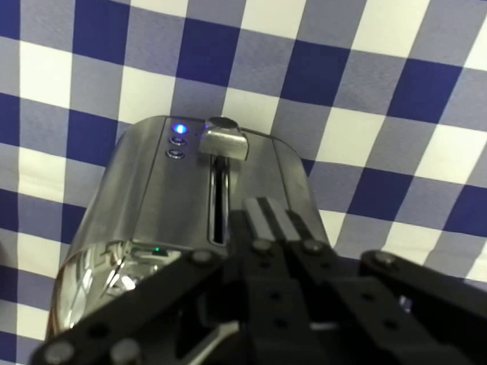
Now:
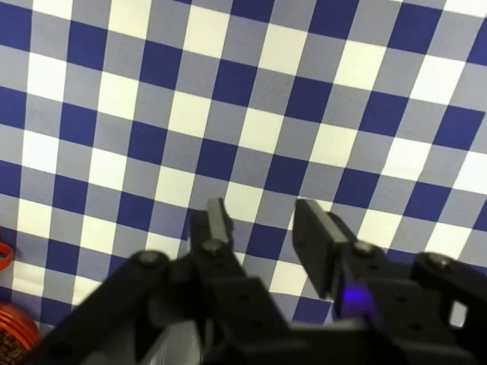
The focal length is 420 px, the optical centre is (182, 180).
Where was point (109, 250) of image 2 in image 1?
[64, 103]
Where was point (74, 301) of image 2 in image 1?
[22, 188]
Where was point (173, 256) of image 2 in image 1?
[164, 109]
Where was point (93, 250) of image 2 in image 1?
[39, 102]
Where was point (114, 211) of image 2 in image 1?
[66, 32]
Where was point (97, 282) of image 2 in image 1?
[52, 157]
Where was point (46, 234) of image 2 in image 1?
out of view
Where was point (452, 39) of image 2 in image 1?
out of view
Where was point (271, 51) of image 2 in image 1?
out of view
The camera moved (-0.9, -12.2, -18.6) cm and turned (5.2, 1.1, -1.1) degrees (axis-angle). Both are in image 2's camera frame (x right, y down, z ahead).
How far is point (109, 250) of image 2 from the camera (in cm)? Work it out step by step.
Same point in image 1: (64, 103)
Lens distortion: small
With the camera's turn undone = (64, 103) rotated by (-5.2, -1.1, 1.1) degrees = (58, 139)
Shift in y = 139 - 250 = -111 px
Pixels from centre = 139 - 180 = -41 px
Depth = (focal length * move down - pixels from centre * move ahead) / shift = (420 * (-12.2) - (-41) * (-18.6)) / (-111) = (-5124 - 762.6) / (-111) = -5886.6 / (-111) = 53.0 cm
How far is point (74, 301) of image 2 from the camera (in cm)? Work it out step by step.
Same point in image 1: (22, 188)
Lens distortion: small
With the camera's turn undone = (22, 188) rotated by (-5.2, -1.1, 1.1) degrees = (11, 223)
Shift in y = 223 - 301 = -78 px
Pixels from centre = 223 - 180 = 43 px
Depth = (focal length * move down - pixels from centre * move ahead) / shift = (420 * (-12.2) - 43 * (-18.6)) / (-78) = (-5124 - (-799.8)) / (-78) = -4324.2 / (-78) = 55.4 cm
